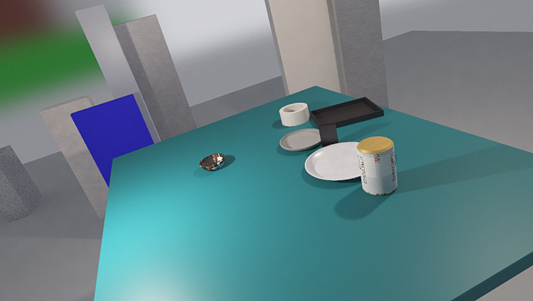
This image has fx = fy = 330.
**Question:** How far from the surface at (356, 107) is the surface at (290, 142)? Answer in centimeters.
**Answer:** approx. 29.8 cm

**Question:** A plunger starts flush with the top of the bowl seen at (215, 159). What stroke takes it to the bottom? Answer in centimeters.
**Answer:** approx. 2.2 cm

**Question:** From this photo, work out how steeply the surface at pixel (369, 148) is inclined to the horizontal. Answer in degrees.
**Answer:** approx. 2 deg

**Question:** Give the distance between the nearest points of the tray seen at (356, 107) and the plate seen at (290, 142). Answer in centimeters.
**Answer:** approx. 1.4 cm

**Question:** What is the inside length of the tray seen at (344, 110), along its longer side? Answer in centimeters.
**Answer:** approx. 20.1 cm

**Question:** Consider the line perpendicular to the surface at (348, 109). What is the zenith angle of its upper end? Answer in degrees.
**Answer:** approx. 1 deg

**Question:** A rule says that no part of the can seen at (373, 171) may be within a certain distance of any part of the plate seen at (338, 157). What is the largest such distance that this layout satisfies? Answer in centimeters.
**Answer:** approx. 0.6 cm

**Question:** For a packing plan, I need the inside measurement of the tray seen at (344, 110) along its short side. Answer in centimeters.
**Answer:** approx. 15.3 cm

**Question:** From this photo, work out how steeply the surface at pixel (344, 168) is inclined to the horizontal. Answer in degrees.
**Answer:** approx. 0 deg

